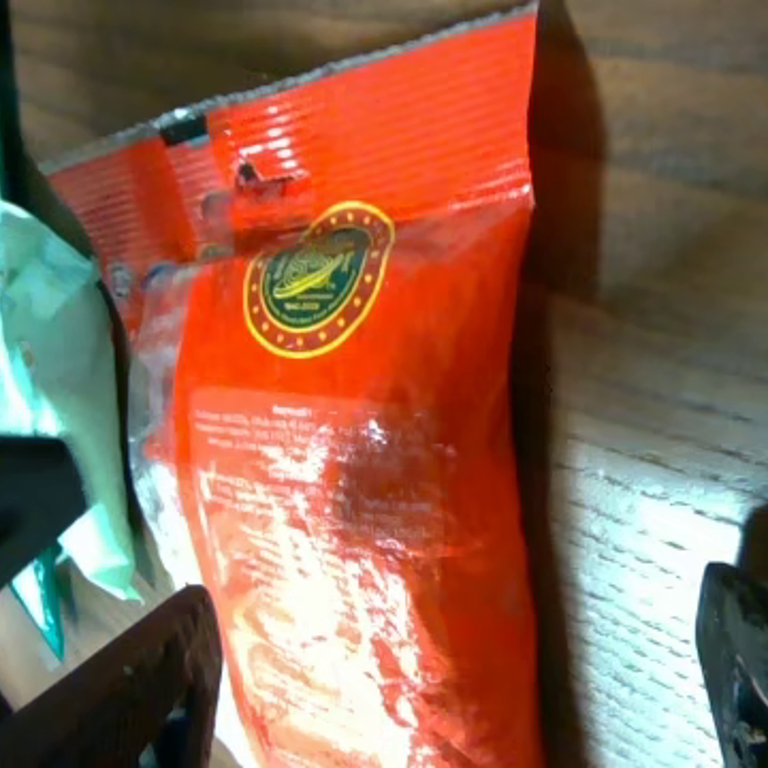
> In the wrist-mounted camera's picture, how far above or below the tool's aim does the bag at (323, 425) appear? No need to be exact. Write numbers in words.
two centimetres up
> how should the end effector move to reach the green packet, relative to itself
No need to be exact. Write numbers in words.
twelve centimetres left, then one centimetre up, then twelve centimetres forward
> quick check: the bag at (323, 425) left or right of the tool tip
left
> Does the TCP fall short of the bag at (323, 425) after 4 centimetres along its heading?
no
